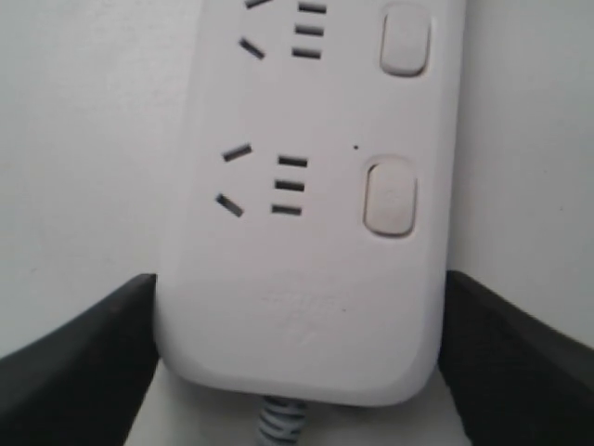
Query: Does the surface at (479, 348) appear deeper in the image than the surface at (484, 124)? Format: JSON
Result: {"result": false}
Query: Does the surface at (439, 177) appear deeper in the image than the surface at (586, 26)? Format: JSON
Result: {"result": false}
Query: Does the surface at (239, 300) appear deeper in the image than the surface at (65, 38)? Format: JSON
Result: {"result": false}
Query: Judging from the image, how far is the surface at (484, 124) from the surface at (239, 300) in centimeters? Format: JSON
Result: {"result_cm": 9.7}
